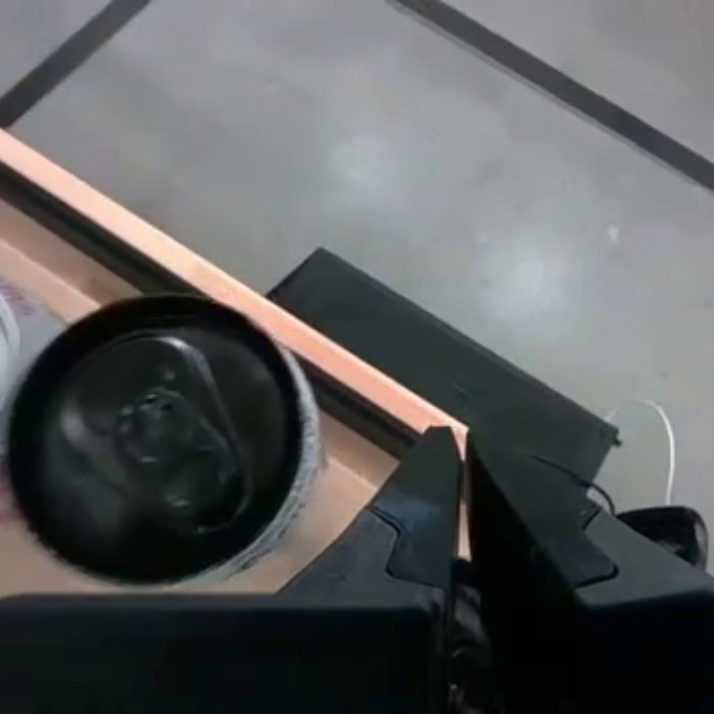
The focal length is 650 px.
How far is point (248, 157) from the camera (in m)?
1.438
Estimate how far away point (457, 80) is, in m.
1.542
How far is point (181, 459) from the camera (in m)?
0.117
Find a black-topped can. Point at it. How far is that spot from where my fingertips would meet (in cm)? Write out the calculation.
Where the fingertips would meet: pixel (474, 463), depth ~ 10.9 cm
Black-topped can: pixel (159, 441), depth ~ 11.8 cm
Ahead = object depth - fingertip depth = 11.8 - 10.9 = 0.9 cm
Right of the fingertips ~ -5.7 cm
Down from the fingertips ~ -0.2 cm
Distance = sqrt(ahead**2 + right**2 + down**2) = sqrt(0.9**2 + (-5.7)**2 + (-0.2)**2) = 5.8 cm
